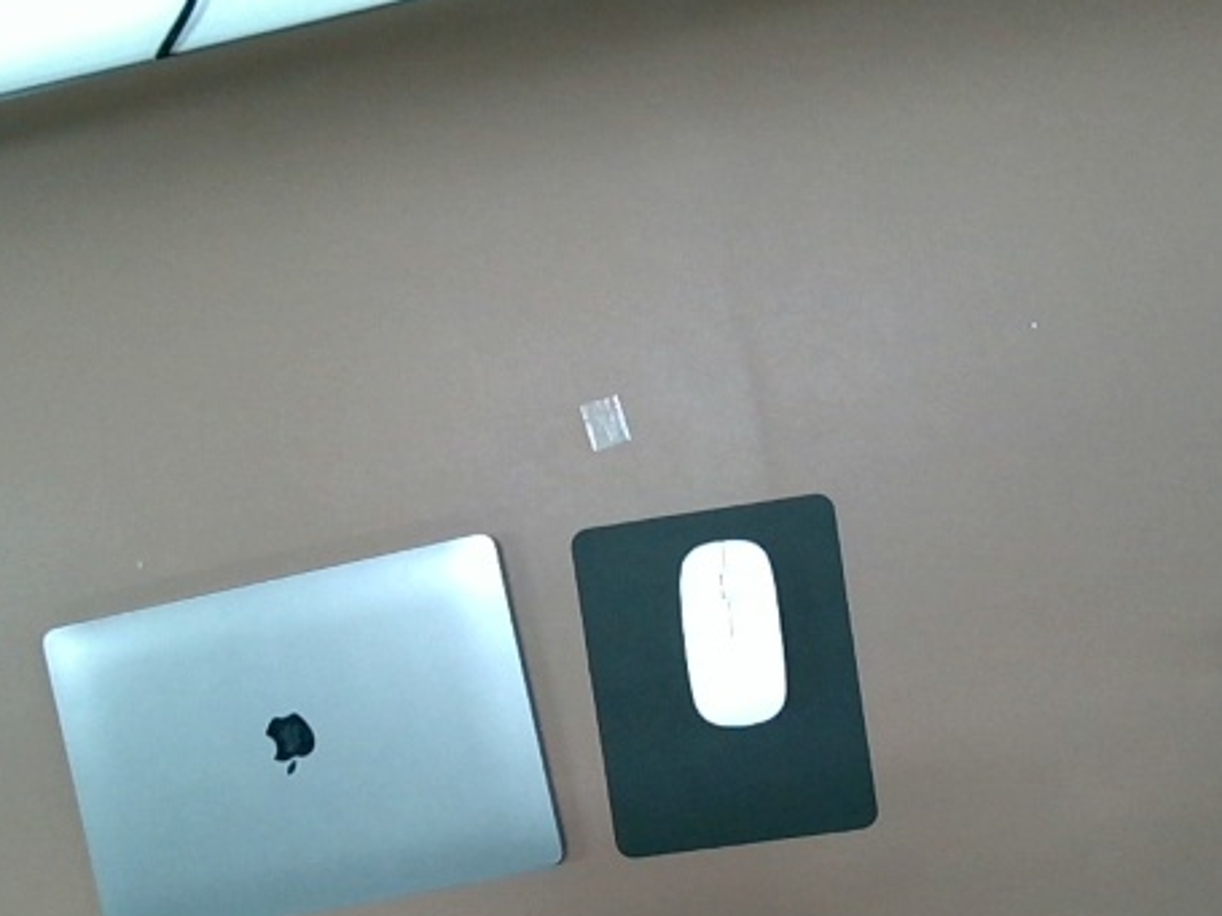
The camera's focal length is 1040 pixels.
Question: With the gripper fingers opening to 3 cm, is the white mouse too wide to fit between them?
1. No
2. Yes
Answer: 2. Yes

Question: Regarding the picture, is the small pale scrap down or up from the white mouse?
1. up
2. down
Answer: 1. up

